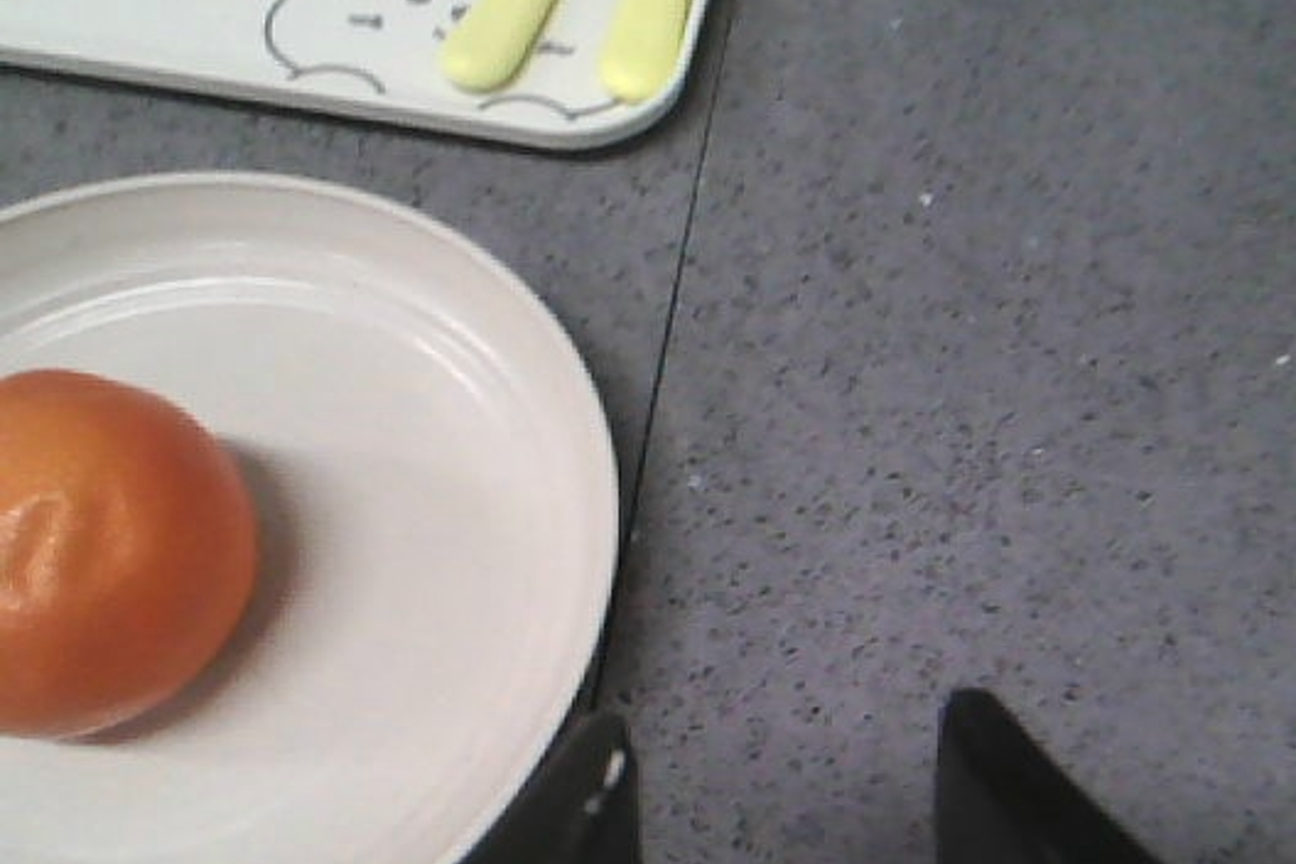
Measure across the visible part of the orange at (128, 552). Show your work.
Real size ≈ 6.3 cm
Opposite edges: (128, 386), (128, 717)
Apparent size = 717 - 386 = 331 px
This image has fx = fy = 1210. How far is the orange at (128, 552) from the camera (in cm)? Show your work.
Depth = focal length · real size / apparent size = 1210 · 6.3 / 331 = 23.0 cm
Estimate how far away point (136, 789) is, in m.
0.25
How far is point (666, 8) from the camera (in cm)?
35.5
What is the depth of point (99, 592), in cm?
21.5
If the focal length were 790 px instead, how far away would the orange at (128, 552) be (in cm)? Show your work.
Depth = focal length · real size / apparent size = 790 · 6.3 / 331 = 15.0 cm
